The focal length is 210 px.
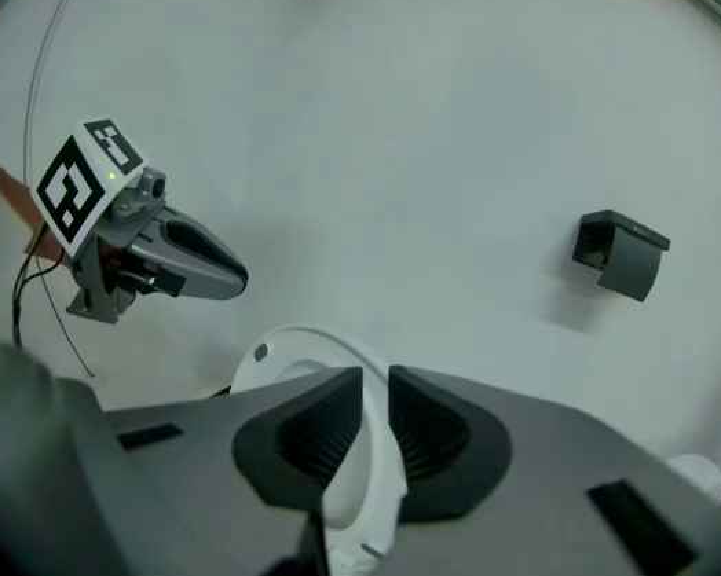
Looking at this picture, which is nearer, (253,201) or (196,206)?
(196,206)

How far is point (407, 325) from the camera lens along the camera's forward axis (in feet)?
1.648

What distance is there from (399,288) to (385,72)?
1.955 ft

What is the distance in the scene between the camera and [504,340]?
0.406 meters

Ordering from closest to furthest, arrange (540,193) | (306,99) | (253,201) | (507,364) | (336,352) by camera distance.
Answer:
1. (336,352)
2. (540,193)
3. (507,364)
4. (306,99)
5. (253,201)

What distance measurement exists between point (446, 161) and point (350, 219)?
27.5 centimetres

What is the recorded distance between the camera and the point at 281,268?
66.5 cm

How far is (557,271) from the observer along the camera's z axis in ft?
1.080

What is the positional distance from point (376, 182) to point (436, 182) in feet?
0.487

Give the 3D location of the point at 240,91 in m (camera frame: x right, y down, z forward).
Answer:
(-0.432, -0.670, 0.479)

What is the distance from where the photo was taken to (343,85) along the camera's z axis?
44.9cm

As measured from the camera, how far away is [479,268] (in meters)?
0.405

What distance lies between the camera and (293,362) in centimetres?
28.8

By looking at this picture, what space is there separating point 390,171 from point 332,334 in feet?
1.331

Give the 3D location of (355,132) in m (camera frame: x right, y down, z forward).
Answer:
(-0.016, -0.415, 0.466)

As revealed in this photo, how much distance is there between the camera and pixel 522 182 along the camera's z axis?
328 mm

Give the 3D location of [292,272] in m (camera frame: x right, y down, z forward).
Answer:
(-0.217, -0.046, 0.645)

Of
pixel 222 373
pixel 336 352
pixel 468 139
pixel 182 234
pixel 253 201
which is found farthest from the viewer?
pixel 222 373

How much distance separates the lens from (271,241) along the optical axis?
2.187ft

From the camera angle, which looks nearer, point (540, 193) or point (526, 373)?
point (540, 193)

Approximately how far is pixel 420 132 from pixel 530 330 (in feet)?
1.703

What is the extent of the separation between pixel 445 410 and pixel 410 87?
0.636 meters

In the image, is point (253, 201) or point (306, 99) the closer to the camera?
point (306, 99)
